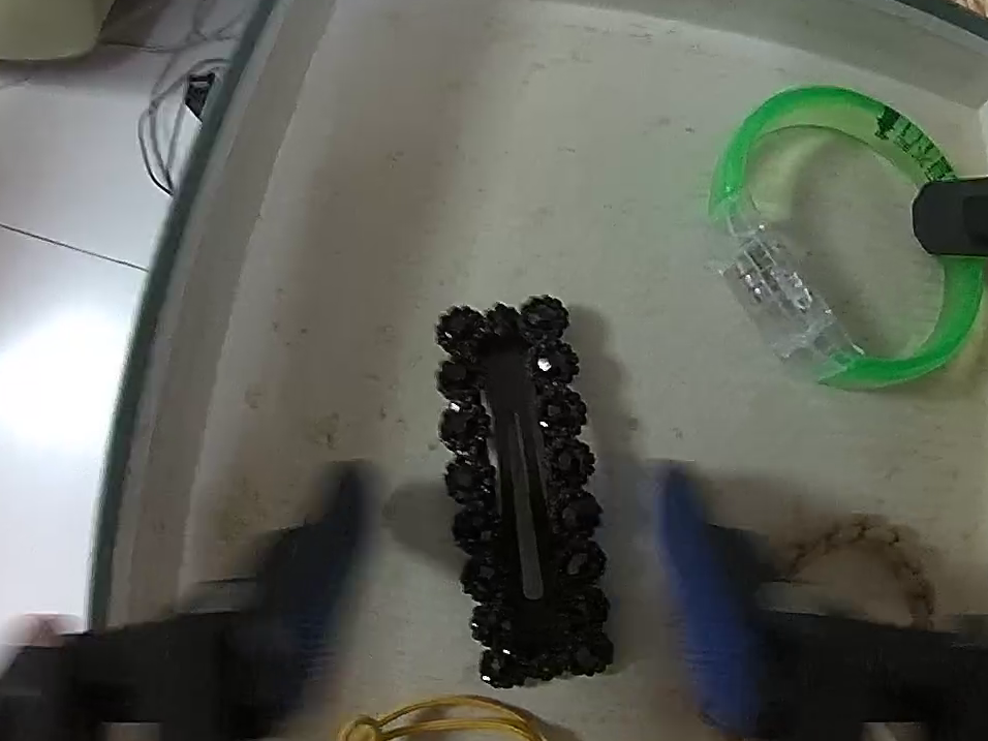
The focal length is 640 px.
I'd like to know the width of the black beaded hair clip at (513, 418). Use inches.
1.0 in

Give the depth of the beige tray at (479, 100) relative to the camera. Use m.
0.155 m

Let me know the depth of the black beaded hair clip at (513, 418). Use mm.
126 mm

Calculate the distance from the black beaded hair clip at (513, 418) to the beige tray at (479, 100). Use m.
0.080 m

